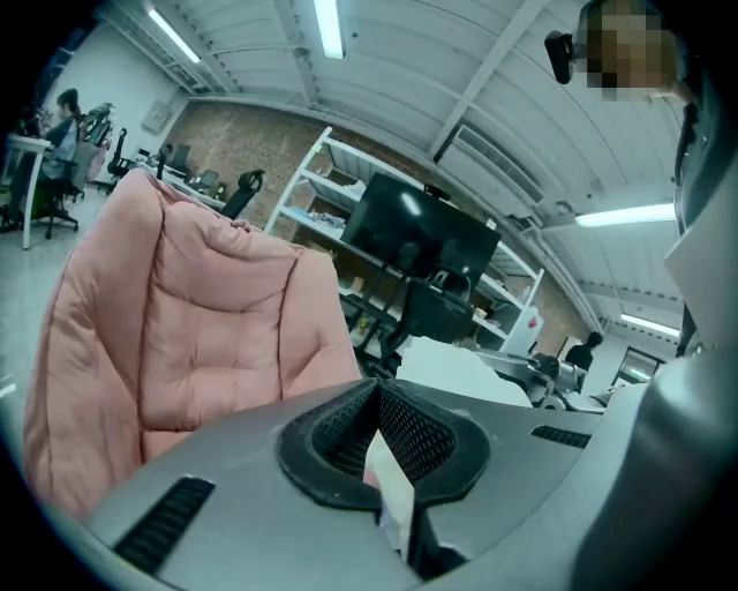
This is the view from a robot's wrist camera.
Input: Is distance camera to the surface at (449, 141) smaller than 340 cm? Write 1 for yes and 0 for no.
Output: 1
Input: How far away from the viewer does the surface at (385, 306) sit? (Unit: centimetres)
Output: 163.0 cm.
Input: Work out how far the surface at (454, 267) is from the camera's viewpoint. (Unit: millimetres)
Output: 1376 mm.
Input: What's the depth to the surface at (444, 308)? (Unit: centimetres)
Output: 107.1 cm.
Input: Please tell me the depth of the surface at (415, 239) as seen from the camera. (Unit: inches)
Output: 56.0 in.
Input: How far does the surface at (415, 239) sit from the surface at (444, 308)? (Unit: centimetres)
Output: 66.8 cm.
